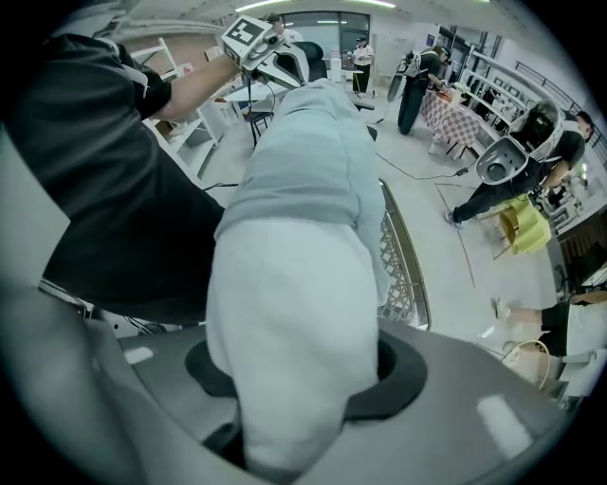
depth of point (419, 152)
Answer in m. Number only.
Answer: 1.536
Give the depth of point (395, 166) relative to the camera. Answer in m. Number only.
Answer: 1.467
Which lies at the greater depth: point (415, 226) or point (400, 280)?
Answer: point (415, 226)
